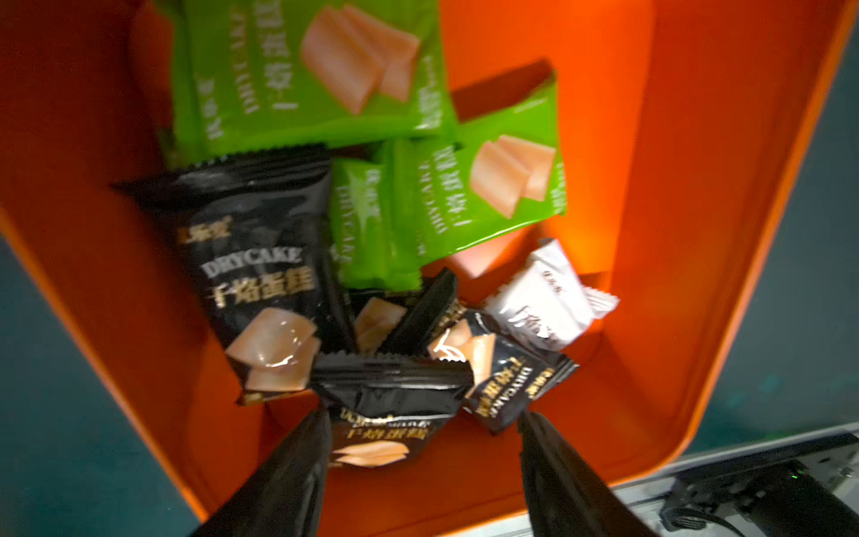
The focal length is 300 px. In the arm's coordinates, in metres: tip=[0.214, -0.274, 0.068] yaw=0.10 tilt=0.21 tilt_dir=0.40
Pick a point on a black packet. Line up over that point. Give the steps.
Black packet: pixel (240, 209)
Going straight down, the gripper lands at: (419, 400)
Gap right in the picture: about -0.047 m
Gap up in the picture: about 0.063 m
Picture right, in the arm's axes = (cos(yaw), sin(yaw)) = (cos(0.10), sin(0.10)) = (0.995, 0.100)
Picture up, in the arm's axes = (-sin(yaw), cos(yaw)) = (-0.100, 0.995)
Move = gap right * picture right + gap up * picture up = -0.047 * (0.995, 0.100) + 0.063 * (-0.100, 0.995) = (-0.053, 0.058) m
Goal = tip + move = (0.214, -0.274) + (-0.053, 0.058) = (0.161, -0.216) m
Length of the move = sqrt((-0.053)^2 + 0.058^2) = 0.079 m
Lined up before moving (within 0.02 m)? 0.079 >= 0.02, so no
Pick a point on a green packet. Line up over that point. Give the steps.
Green packet: pixel (291, 73)
Going straight down, the gripper lands at: (419, 400)
Gap right in the picture: about -0.030 m
Gap up in the picture: about 0.095 m
Picture right, in the arm's axes = (cos(yaw), sin(yaw)) = (cos(0.10), sin(0.10)) = (0.995, 0.100)
Picture up, in the arm's axes = (-sin(yaw), cos(yaw)) = (-0.100, 0.995)
Move = gap right * picture right + gap up * picture up = -0.030 * (0.995, 0.100) + 0.095 * (-0.100, 0.995) = (-0.039, 0.092) m
Goal = tip + move = (0.214, -0.274) + (-0.039, 0.092) = (0.175, -0.182) m
Length of the move = sqrt((-0.039)^2 + 0.092^2) = 0.100 m
Lined up before moving (within 0.02 m)? 0.100 >= 0.02, so no
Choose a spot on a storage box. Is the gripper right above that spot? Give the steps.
Storage box: pixel (696, 84)
Going straight down, the gripper lands at: (419, 400)
Gap right in the picture: about 0.096 m
Gap up in the picture: about 0.094 m
Picture right, in the arm's axes = (cos(yaw), sin(yaw)) = (cos(0.10), sin(0.10)) = (0.995, 0.100)
Picture up, in the arm's axes = (-sin(yaw), cos(yaw)) = (-0.100, 0.995)
Move = gap right * picture right + gap up * picture up = 0.096 * (0.995, 0.100) + 0.094 * (-0.100, 0.995) = (0.086, 0.103) m
Goal = tip + move = (0.214, -0.274) + (0.086, 0.103) = (0.300, -0.171) m
Length of the move = sqrt(0.086^2 + 0.103^2) = 0.134 m
Lined up (within 0.02 m)? 0.134 >= 0.02, so no
